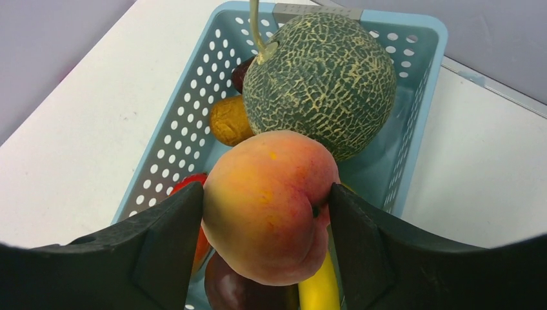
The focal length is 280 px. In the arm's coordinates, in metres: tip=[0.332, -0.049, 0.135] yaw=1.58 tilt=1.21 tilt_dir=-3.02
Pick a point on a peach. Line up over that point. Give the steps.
Peach: pixel (268, 194)
Going straight down, the gripper lands at: (265, 188)
Offset right in the image ≈ 0.012 m
Offset up in the image ≈ -0.008 m
Image right, in the arm's axes = (cos(yaw), sin(yaw)) = (cos(1.58), sin(1.58)) = (-0.009, 1.000)
Image up, in the arm's axes = (-sin(yaw), cos(yaw)) = (-1.000, -0.009)
Move = offset right × image right + offset up × image up = 0.012 × (-0.009, 1.000) + (-0.008) × (-1.000, -0.009) = (0.008, 0.012) m
Goal = tip + move = (0.332, -0.049) + (0.008, 0.012) = (0.340, -0.037) m
Length of the move = √(0.008² + 0.012²) = 0.014 m
Already lined up (within 0.02 m)? 0.014 < 0.02, so yes
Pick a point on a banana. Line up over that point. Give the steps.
Banana: pixel (320, 291)
Going straight down, the gripper lands at: (265, 188)
Offset right in the image ≈ 0.014 m
Offset up in the image ≈ -0.060 m
Image right, in the arm's axes = (cos(yaw), sin(yaw)) = (cos(1.58), sin(1.58)) = (-0.009, 1.000)
Image up, in the arm's axes = (-sin(yaw), cos(yaw)) = (-1.000, -0.009)
Move = offset right × image right + offset up × image up = 0.014 × (-0.009, 1.000) + (-0.060) × (-1.000, -0.009) = (0.060, 0.015) m
Goal = tip + move = (0.332, -0.049) + (0.060, 0.015) = (0.392, -0.034) m
Length of the move = √(0.060² + 0.015²) = 0.062 m
Already lined up (within 0.02 m)? 0.062 ≥ 0.02, so no
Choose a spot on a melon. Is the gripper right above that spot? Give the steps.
Melon: pixel (322, 77)
Going straight down, the gripper lands at: (265, 188)
Offset right in the image ≈ 0.034 m
Offset up in the image ≈ 0.071 m
Image right, in the arm's axes = (cos(yaw), sin(yaw)) = (cos(1.58), sin(1.58)) = (-0.009, 1.000)
Image up, in the arm's axes = (-sin(yaw), cos(yaw)) = (-1.000, -0.009)
Move = offset right × image right + offset up × image up = 0.034 × (-0.009, 1.000) + 0.071 × (-1.000, -0.009) = (-0.071, 0.033) m
Goal = tip + move = (0.332, -0.049) + (-0.071, 0.033) = (0.261, -0.016) m
Length of the move = √((-0.071)² + 0.033²) = 0.078 m
Lined up (within 0.02 m)? 0.078 ≥ 0.02, so no
